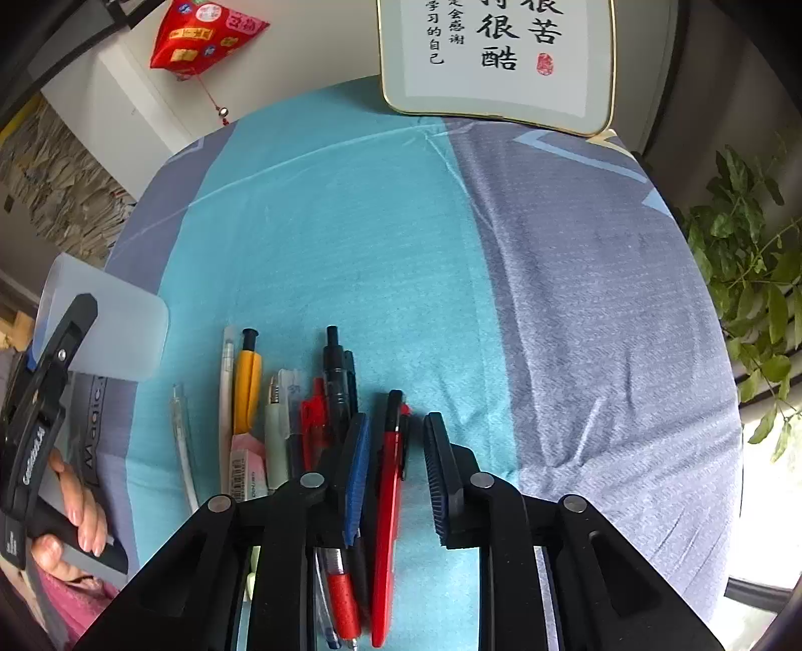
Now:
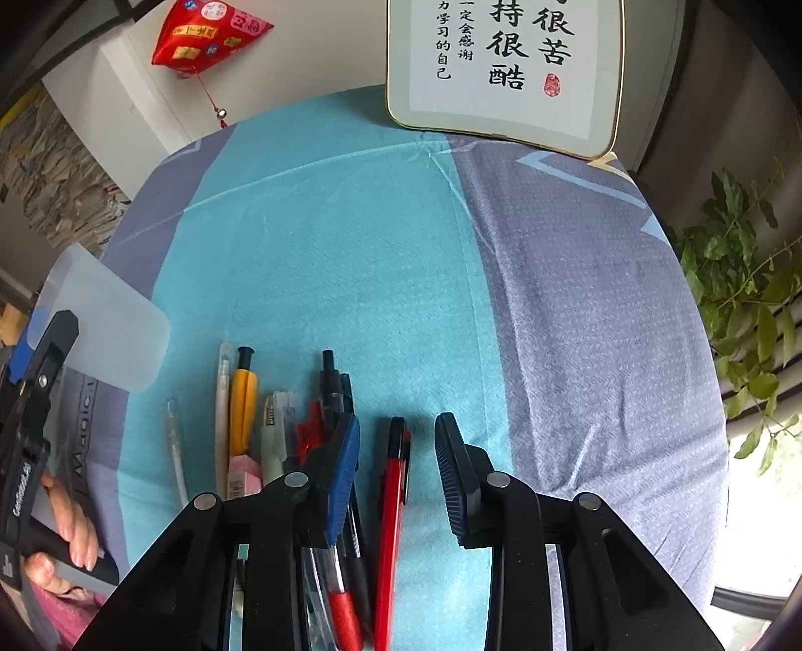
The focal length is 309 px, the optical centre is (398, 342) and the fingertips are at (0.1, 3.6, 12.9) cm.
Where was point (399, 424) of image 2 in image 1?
[397, 397]
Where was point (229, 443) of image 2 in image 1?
[233, 423]
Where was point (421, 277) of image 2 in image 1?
[419, 254]
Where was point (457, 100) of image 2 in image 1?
[451, 84]
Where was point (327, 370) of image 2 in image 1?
[331, 346]
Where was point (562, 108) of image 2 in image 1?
[557, 86]
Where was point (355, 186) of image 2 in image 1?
[354, 171]
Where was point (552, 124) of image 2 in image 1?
[548, 103]
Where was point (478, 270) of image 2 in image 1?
[476, 246]
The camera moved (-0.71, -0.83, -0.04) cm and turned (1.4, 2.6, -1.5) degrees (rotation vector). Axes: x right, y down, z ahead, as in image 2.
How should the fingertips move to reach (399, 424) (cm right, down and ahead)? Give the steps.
Same point in image 1: (397, 397)
Lens distortion: too large to triangulate
Depth by eye ≈ 13.0 cm
Right of the camera = (x − centre x) × depth ÷ focal length = (399 − 398) × 13.0 ÷ 309 = 0.0 cm
Down from the camera = (y − centre y) × depth ÷ focal length = (424 − 342) × 13.0 ÷ 309 = 3.4 cm
Offset = (right, down, depth) − fingertips = (0.0, 3.4, 13.0) − (0.1, 3.6, 12.9) = (-0.1, -0.2, 0.1) cm
Would closing now pinch that exact spot? yes
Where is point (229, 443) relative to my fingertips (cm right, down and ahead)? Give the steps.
Same point in image 1: (233, 423)
Lens distortion: too large to triangulate
Depth by eye ≈ 13.7 cm
Right of the camera ≈ -8.8 cm
Down from the camera ≈ 5.3 cm
Offset = (right, down, depth) − fingertips = (-8.8, 5.3, 13.7) − (0.1, 3.6, 12.9) = (-8.9, 1.7, 0.8) cm
Would closing now pinch that exact spot? no
